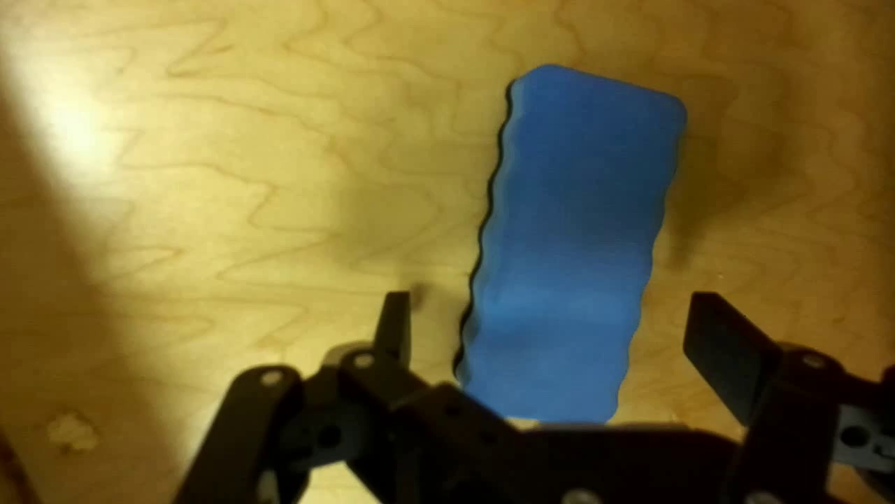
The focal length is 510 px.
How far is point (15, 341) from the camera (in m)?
0.15
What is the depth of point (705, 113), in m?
0.18
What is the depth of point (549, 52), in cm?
16.9
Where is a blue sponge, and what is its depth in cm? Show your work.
Position in the image: (591, 128)
Opposite edges: (528, 417), (603, 78)
Size in the image = √((603 − 528)² + (417 − 78)²) = 347 px
Physical size ≈ 10.6 cm
Distance = focal length × physical size ÷ size in the image = 510 × 10.6 ÷ 347 = 15.6 cm
